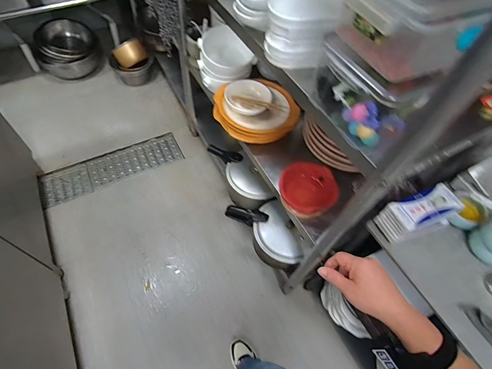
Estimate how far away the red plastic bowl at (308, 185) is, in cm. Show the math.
Endpoints: (278, 189), (339, 189)
Physical span ~ 21.0 cm
Span in the image = 339 - 278 = 61 px
Focal length ~ 300 px
Depth = focal length * physical span / span in the image = 300 * 21.0 / 61 = 103.3 cm
